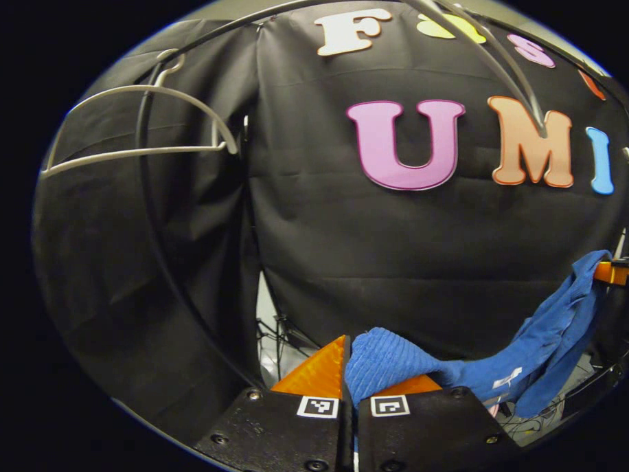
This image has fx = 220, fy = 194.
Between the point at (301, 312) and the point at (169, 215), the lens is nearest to the point at (169, 215).
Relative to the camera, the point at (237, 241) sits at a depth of 66.6 centimeters.
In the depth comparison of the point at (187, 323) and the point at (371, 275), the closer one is the point at (187, 323).
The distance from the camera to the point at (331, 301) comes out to 74.9 centimeters.
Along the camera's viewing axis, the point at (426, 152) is 48.5 centimeters out.
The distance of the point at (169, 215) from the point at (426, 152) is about 65.9 centimeters.
